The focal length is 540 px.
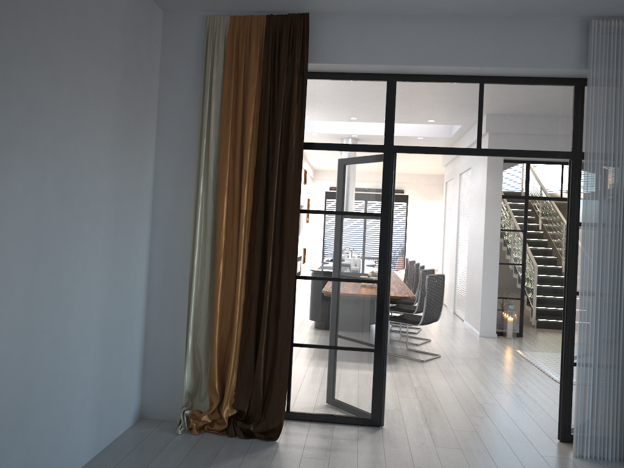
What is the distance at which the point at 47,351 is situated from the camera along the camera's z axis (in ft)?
9.13

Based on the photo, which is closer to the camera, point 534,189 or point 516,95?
point 516,95

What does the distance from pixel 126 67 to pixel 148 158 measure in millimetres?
699

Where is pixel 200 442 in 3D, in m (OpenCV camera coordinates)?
(-0.76, 1.50, 3.65)

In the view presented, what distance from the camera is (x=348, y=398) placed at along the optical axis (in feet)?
13.6

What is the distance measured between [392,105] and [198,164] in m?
1.54

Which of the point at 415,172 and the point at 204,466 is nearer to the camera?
the point at 204,466

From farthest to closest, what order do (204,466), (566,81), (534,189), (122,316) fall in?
(534,189)
(566,81)
(122,316)
(204,466)

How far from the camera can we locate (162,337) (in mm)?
4053

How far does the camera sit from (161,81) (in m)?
4.10

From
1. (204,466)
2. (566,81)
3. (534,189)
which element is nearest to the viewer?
(204,466)

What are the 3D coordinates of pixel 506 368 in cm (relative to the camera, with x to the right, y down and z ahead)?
(221, 170, 616)

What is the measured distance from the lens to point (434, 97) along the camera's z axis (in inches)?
163

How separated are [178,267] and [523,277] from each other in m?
5.99

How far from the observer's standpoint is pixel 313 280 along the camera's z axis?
418 cm

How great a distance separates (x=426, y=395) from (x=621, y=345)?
5.97 feet

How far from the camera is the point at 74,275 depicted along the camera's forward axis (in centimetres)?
301

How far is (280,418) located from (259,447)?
0.76 feet

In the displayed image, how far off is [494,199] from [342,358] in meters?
4.92

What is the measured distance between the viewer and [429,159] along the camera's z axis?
1331 cm

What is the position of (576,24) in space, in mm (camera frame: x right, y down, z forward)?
(1882, -1391, 3839)

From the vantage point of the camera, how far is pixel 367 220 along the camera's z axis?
4.15 meters

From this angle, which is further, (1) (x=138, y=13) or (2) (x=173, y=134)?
(2) (x=173, y=134)
